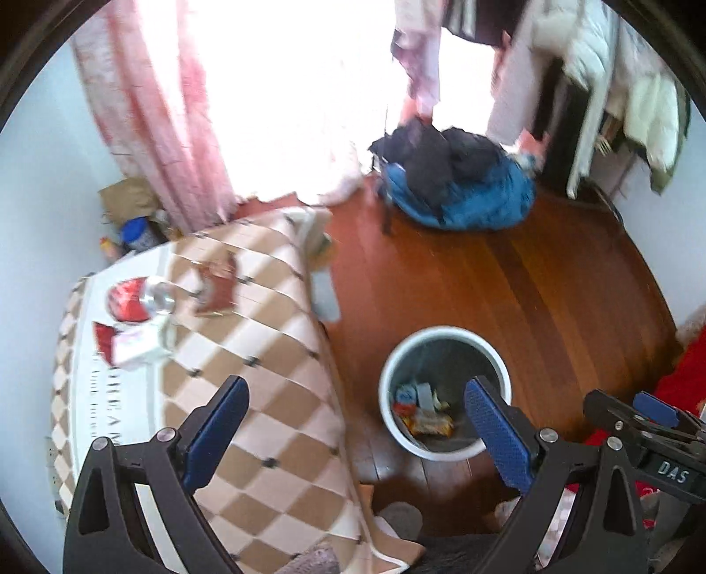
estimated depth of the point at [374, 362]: 73.7 cm
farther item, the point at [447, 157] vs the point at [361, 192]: the point at [361, 192]
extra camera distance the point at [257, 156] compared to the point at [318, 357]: 56.1 cm
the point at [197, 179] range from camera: 77.7 cm
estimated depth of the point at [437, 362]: 57.6 cm
